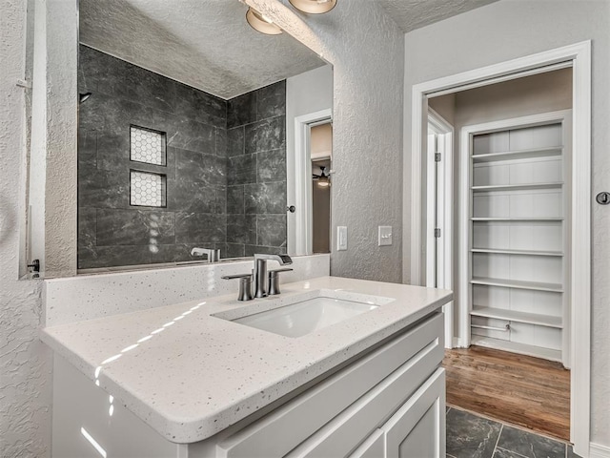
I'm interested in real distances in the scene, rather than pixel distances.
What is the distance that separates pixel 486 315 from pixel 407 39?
2350mm

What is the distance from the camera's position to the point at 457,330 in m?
3.14

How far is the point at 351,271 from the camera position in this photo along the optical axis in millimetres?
1779

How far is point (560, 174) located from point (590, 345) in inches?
71.8

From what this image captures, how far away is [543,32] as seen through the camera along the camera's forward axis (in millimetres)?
1787

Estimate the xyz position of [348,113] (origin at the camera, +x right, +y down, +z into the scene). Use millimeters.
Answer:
(224, -597, 1757)

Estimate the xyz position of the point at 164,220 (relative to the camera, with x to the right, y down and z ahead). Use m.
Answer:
(-0.42, -0.02, 1.02)

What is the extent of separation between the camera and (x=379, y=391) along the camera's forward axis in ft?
2.65

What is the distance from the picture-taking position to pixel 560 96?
2.76 m

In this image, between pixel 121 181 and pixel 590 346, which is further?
pixel 590 346

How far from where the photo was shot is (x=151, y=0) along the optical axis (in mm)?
1000

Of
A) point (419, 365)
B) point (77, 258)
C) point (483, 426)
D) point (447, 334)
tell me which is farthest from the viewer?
point (447, 334)

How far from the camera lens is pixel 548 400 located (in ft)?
7.24

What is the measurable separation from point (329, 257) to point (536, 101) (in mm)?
2495

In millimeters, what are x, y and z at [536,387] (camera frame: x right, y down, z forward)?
(1611, 1106, 2375)

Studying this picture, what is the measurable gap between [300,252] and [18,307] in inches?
38.1

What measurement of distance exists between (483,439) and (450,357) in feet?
3.67

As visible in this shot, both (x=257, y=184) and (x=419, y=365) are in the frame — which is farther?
(x=257, y=184)

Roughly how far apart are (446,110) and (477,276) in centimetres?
159

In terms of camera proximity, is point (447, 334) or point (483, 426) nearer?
point (483, 426)

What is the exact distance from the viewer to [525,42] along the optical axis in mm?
1842

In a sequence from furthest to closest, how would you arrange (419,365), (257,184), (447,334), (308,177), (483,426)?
1. (447,334)
2. (483,426)
3. (308,177)
4. (257,184)
5. (419,365)

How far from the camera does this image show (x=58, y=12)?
2.68ft
